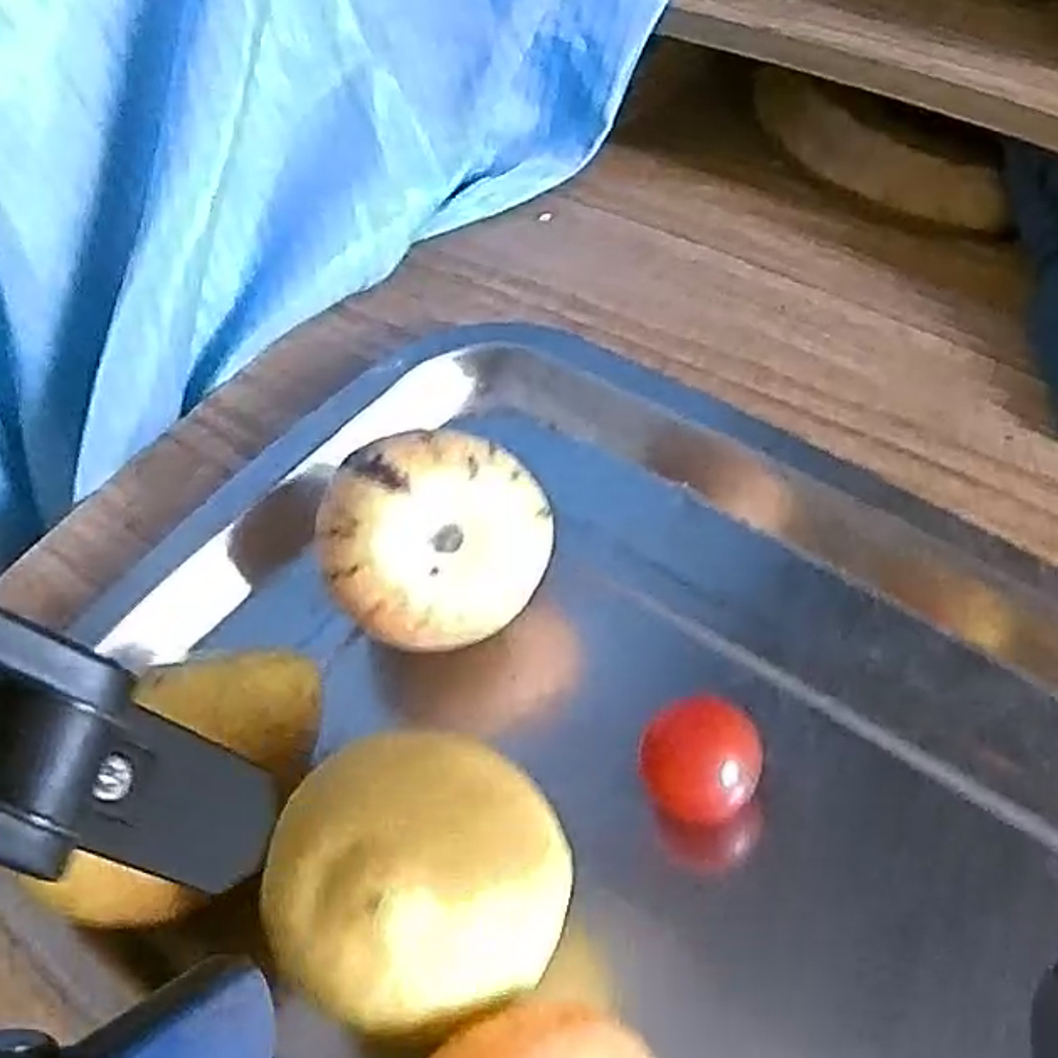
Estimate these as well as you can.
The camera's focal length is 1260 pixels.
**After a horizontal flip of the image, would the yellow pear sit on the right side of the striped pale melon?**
yes

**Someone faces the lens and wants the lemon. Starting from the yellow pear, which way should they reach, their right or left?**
left

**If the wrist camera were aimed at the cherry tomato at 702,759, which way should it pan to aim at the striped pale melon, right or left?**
left

